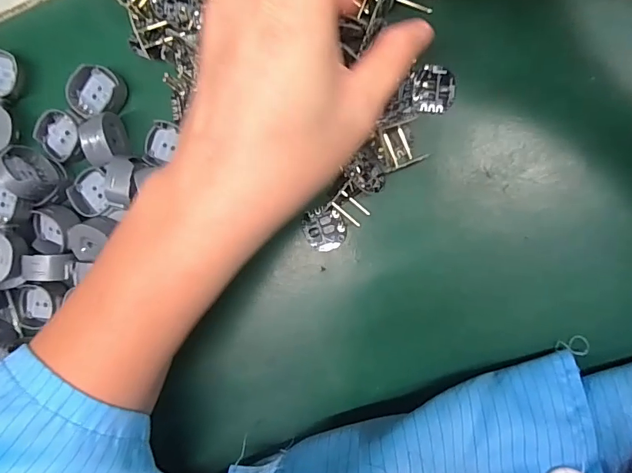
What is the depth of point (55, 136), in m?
0.237
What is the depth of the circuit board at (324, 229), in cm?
23.6
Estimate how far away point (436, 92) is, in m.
0.224
